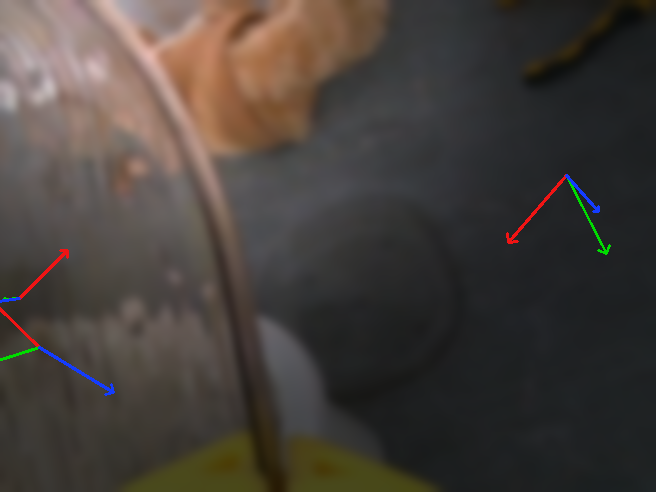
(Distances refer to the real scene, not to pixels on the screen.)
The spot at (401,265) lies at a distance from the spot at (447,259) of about 3.2 cm.
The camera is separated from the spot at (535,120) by 44.2 cm.
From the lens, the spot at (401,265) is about 43.7 cm away.
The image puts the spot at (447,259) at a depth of 42.7 cm.
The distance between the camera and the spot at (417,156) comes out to 46.6 cm.
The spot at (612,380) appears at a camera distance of 36.6 cm.
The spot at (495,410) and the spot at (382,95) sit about 25.6 cm from each other.
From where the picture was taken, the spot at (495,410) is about 38.2 cm away.
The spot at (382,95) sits 49.7 cm from the camera.
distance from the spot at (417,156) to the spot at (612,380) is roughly 20.1 cm
